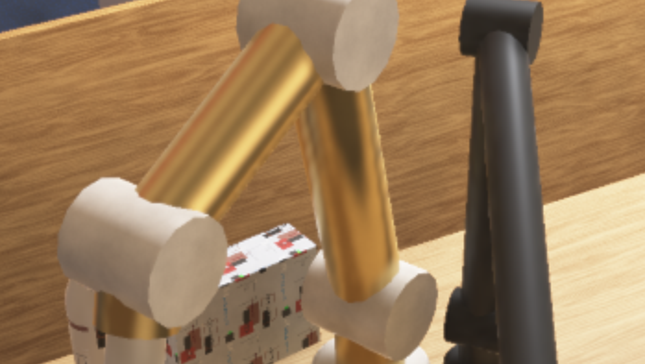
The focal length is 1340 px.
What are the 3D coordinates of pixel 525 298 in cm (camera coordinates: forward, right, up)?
(118.7, 17.6, -10.1)

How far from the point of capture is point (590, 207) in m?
1.886

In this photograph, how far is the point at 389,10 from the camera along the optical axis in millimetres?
1250

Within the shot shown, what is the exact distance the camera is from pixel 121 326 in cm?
117.0

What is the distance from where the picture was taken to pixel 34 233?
76.77 inches

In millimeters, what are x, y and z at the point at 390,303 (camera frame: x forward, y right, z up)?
(1438, 72, -130)

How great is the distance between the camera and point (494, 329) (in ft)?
4.899

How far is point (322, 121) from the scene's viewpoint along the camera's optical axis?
4.236 feet

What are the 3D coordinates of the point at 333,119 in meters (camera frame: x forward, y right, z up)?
(1.288, 0.010, 0.060)

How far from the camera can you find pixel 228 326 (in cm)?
154.5

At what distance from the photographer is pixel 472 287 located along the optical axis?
1.489 metres

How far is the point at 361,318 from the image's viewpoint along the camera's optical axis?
1.456 meters
